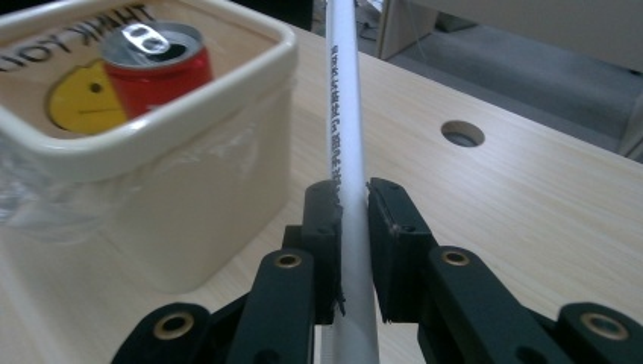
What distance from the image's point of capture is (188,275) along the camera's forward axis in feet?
0.750

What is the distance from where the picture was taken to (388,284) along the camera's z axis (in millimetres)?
78

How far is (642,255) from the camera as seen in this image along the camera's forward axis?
278mm

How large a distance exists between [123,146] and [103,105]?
0.161 m

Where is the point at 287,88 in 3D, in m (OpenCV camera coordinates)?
(-0.021, -0.061, 0.213)

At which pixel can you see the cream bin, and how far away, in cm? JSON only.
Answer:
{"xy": [228, 137], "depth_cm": 17.8}

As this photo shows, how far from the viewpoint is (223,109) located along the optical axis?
0.169m

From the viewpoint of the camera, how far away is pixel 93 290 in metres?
0.240

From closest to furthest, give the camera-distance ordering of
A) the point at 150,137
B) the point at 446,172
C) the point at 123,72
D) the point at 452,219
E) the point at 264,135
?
the point at 150,137
the point at 123,72
the point at 264,135
the point at 452,219
the point at 446,172

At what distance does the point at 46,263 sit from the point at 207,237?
145 mm

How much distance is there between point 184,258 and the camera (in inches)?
8.45

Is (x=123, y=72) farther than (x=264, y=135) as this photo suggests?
No

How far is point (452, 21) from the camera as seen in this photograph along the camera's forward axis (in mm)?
2081

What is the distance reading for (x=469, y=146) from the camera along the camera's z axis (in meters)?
0.384

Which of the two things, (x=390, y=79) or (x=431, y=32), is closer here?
(x=390, y=79)

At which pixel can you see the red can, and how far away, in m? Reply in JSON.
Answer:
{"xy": [155, 65], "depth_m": 0.165}

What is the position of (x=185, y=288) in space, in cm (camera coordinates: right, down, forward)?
(-9.7, 7.7, 23.7)

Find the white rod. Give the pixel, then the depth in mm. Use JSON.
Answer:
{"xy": [345, 112], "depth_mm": 131}

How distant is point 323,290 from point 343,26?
0.140 meters
